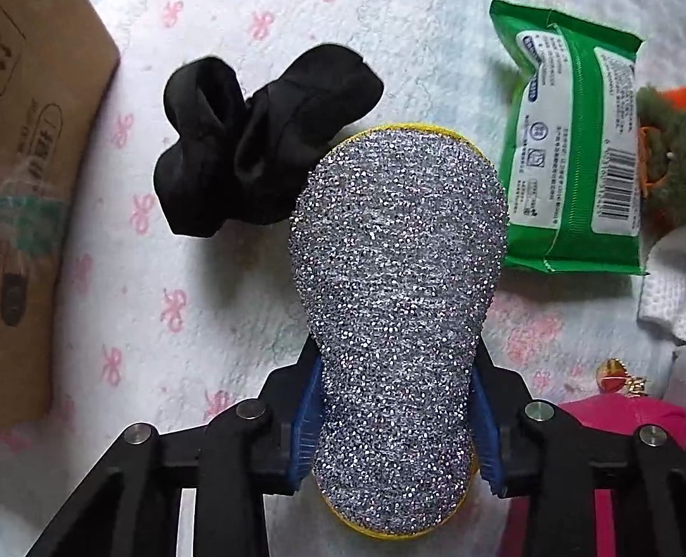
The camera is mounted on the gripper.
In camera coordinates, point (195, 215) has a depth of 10 cm.
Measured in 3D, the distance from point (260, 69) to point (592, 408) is 17 cm.
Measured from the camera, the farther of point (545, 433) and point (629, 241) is point (629, 241).
